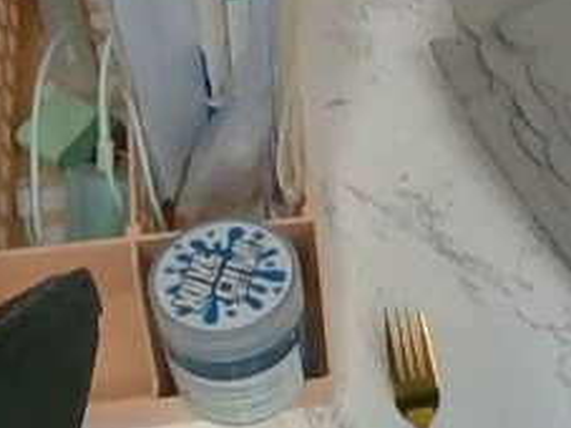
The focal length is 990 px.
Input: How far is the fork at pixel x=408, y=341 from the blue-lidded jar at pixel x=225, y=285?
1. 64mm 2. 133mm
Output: 2.
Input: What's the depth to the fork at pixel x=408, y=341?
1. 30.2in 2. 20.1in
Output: 2.
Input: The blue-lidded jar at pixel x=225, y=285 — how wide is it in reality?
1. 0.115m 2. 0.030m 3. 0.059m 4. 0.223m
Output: 3.
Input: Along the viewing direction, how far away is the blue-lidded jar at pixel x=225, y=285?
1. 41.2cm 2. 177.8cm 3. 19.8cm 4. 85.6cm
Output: 1.
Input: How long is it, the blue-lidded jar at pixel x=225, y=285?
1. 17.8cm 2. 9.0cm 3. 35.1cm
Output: 2.
